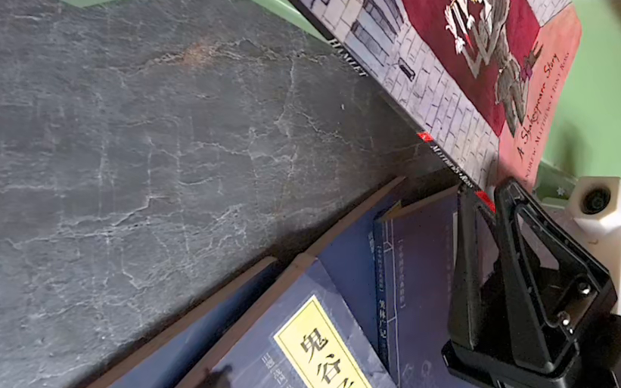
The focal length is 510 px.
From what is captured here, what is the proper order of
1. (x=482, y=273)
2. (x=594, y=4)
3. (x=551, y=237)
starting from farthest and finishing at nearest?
(x=594, y=4) → (x=482, y=273) → (x=551, y=237)

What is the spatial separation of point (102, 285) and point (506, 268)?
0.189 meters

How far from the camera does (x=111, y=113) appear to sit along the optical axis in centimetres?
26.7

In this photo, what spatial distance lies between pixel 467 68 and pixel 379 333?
0.225 meters

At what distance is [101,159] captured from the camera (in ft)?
0.881

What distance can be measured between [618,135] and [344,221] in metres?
0.250

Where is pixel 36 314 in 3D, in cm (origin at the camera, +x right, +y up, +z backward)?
(-11.1, -4.4, -26.5)

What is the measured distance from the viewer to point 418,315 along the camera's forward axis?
1.333 feet

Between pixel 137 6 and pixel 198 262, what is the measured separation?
0.129 m

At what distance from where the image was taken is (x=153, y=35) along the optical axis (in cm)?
27.2

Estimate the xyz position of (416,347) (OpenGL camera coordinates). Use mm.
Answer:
(85, -109, -409)

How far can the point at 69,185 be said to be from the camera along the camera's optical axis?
0.262 meters

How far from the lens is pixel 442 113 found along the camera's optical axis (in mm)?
215

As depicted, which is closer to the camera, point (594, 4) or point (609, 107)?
point (594, 4)

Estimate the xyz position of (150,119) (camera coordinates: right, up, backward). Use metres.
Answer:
(-0.075, 0.037, -0.279)

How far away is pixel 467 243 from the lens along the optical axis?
0.833 feet

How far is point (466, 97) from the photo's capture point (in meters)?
0.224

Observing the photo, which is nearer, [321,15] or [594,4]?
[321,15]

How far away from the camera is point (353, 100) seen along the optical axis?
362mm

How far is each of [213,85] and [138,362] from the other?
13.2 cm

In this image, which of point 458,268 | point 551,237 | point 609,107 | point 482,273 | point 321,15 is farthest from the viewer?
point 609,107

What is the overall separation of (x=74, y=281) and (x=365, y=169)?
7.34 inches

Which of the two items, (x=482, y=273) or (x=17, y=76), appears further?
(x=482, y=273)
